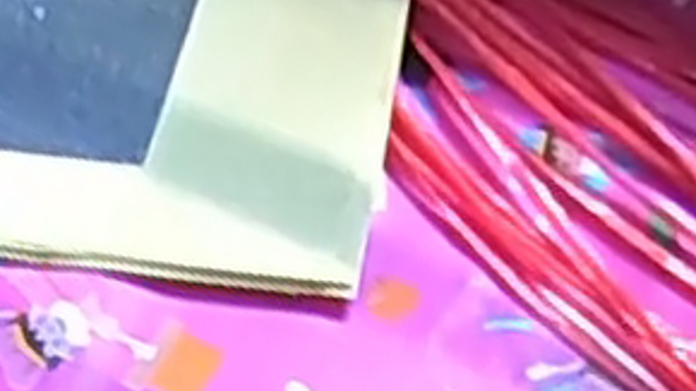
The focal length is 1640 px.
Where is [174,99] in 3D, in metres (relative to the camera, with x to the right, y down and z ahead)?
(-0.061, -0.034, 0.571)

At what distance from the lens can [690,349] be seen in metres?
0.504

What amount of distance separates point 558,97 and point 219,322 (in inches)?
5.54

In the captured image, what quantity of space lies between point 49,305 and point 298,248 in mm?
82

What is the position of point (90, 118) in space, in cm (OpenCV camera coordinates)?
(-9.0, -2.7, 56.8)

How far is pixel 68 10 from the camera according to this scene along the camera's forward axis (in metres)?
0.607

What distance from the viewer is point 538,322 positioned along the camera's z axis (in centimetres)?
51.5

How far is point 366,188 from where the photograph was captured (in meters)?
0.542

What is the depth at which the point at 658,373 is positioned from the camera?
50.1 centimetres

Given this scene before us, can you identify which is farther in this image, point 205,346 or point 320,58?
point 320,58

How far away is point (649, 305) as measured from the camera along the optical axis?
20.26 inches

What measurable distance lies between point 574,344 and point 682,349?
33 millimetres

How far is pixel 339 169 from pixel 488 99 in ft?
0.203

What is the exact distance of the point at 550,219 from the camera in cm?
53.7

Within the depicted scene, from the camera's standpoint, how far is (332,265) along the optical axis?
522 millimetres

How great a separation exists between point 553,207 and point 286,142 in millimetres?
93

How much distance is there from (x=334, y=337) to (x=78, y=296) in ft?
0.275

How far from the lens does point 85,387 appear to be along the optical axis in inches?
19.86

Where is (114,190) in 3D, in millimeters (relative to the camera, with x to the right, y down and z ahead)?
(-78, -2, 545)
